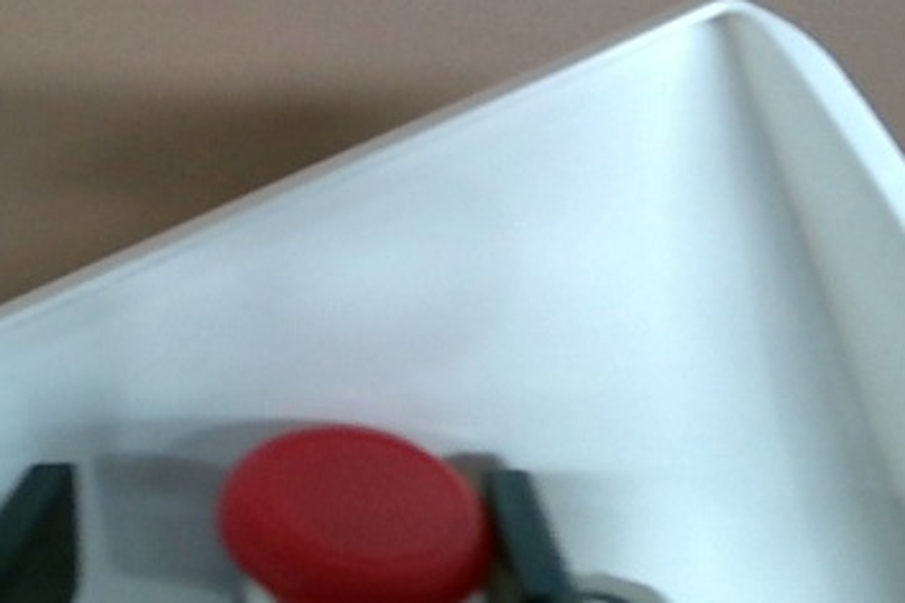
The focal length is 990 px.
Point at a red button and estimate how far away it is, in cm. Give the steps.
Location: (348, 522)
Edges: (223, 531), (489, 531)
Size in the image = 489 - 223 = 266 px
Actual size ≈ 3.8 cm
Depth = focal length × actual size / size in the image = 990 × 3.8 / 266 = 14.1 cm
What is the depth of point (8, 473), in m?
0.156
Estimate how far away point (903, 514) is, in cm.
15.3
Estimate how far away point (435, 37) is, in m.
0.290
